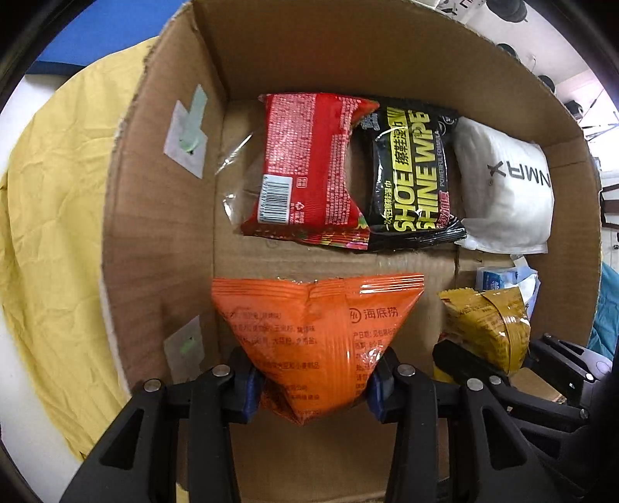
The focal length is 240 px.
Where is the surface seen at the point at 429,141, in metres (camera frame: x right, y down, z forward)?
(0.083, -0.083, 0.136)

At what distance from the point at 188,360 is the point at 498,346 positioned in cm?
16.2

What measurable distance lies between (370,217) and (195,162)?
0.366 feet

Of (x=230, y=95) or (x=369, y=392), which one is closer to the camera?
(x=369, y=392)

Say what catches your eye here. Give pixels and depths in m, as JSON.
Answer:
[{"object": "box", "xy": [155, 217], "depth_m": 0.083}, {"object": "orange pack", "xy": [317, 329], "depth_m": 0.078}]

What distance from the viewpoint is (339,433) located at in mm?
174

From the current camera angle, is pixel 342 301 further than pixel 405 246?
No

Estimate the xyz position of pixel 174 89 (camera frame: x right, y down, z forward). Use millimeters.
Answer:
(-62, -78, 74)

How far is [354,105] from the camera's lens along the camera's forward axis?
0.120 meters

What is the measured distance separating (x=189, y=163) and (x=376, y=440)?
270 millimetres

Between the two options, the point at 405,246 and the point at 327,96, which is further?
the point at 405,246

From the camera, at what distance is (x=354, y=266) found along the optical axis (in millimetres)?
168

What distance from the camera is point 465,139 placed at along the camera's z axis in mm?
137

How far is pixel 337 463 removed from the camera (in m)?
0.176

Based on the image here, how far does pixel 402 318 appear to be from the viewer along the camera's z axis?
84 millimetres

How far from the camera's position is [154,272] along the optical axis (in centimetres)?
8.5

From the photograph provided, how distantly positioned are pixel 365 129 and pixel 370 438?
0.867 ft

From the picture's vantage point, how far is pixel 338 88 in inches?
5.38
